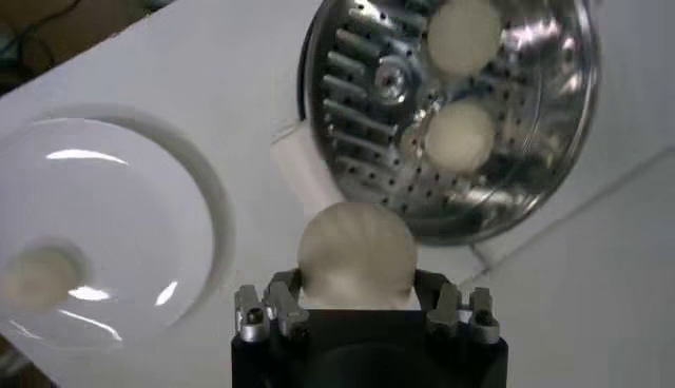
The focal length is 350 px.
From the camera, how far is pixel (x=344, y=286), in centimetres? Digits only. 21.7
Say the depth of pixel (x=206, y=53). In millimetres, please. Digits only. 465
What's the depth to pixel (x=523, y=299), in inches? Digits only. 21.2
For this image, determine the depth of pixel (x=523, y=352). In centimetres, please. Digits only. 53.6
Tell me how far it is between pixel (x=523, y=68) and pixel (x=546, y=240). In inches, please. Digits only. 14.0
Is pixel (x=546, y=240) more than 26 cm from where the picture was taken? Yes.
